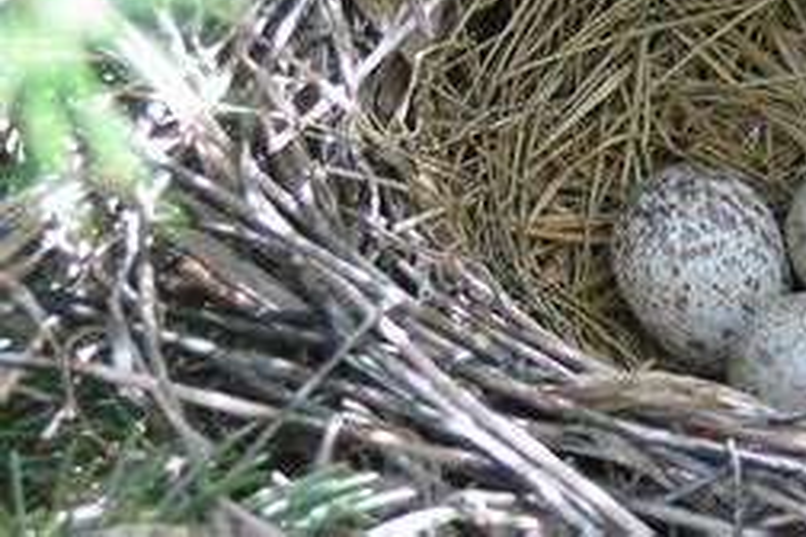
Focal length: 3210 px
- How much is the distance from pixel (609, 327) to the speckled bird egg at (698, 260) (centimeters)? Just the number.
= 1.7
- Compute the depth of the nest cup at (769, 59) in camera coordinates. Use centimeters. Just the number.
= 40.3
- What's the z-distance of the speckled bird egg at (698, 260) from the camera (centimeters)? Just the number.
= 37.8
- Is pixel (395, 401) in excess of 20 cm from the lens? Answer yes or no.
= yes
